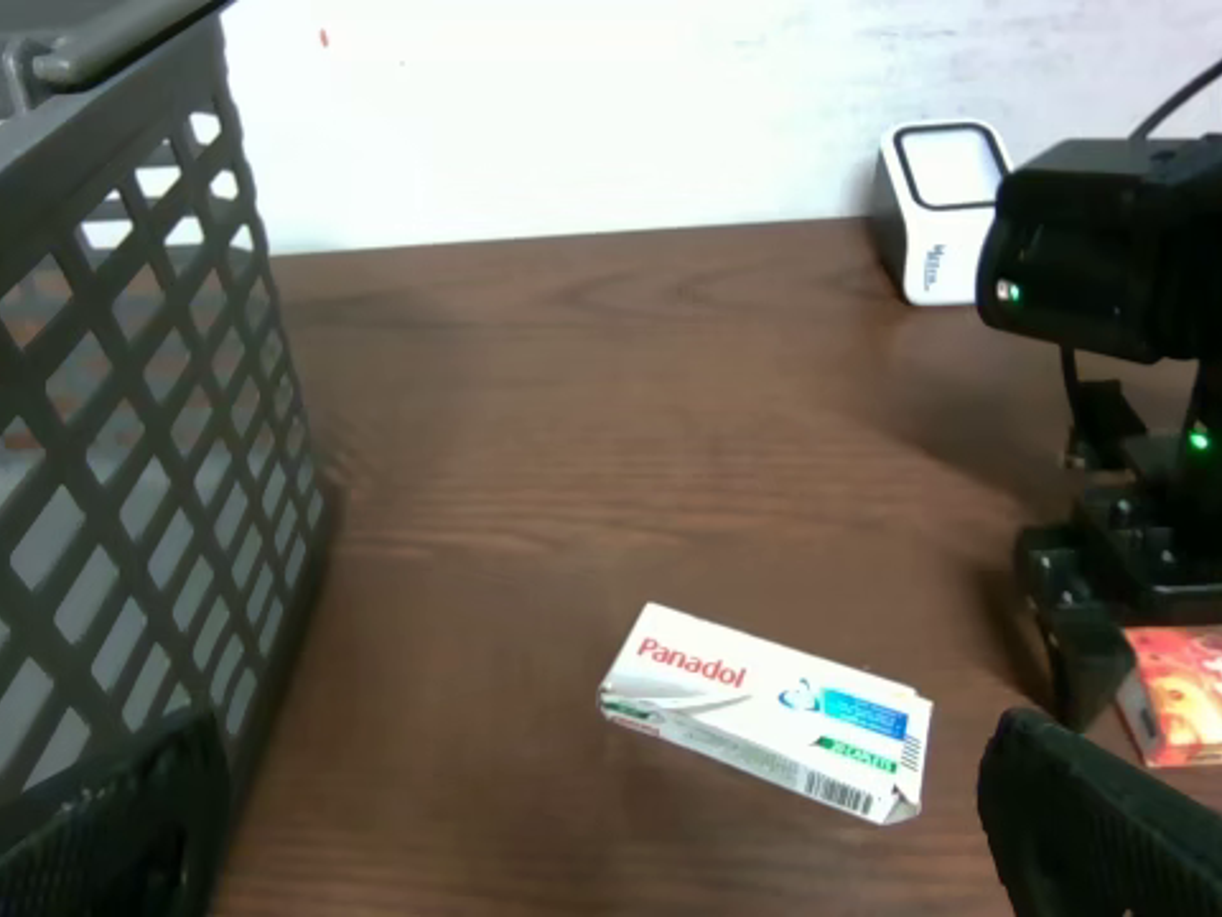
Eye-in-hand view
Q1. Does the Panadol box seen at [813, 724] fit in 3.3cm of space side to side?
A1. No.

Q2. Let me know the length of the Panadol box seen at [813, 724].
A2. 12.7cm.

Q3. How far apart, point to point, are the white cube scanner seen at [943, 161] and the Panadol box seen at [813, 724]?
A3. 41.4cm.

